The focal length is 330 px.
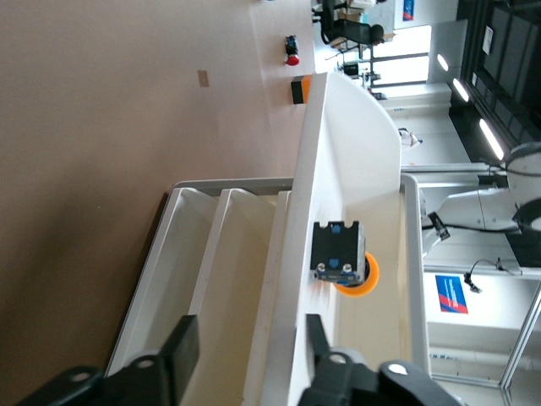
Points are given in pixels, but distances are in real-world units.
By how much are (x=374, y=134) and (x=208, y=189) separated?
20.7cm

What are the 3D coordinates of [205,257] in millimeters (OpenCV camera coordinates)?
(-70, 53, 343)

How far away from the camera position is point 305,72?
1.248 meters

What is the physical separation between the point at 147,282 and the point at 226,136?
0.306 meters

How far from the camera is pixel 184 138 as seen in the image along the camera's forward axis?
445 mm

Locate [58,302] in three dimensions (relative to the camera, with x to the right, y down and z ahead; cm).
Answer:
(-17.6, 7.9, 26.7)

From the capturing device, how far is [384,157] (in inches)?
11.92

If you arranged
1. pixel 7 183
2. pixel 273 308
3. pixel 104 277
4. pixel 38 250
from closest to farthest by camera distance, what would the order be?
pixel 273 308
pixel 7 183
pixel 38 250
pixel 104 277

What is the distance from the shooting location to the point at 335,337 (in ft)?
0.939

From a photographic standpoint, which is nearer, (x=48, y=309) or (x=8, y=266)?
(x=8, y=266)

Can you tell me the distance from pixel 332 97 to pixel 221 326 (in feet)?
0.815

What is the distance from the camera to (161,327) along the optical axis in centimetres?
35.1

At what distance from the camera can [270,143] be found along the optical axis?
2.665ft

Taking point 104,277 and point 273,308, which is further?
point 104,277

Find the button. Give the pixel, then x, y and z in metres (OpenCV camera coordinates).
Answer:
[342, 259], at (0.044, 0.033, 0.205)

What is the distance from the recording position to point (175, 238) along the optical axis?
1.279ft

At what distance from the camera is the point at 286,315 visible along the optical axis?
0.150 metres

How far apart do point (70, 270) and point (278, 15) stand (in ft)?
2.829
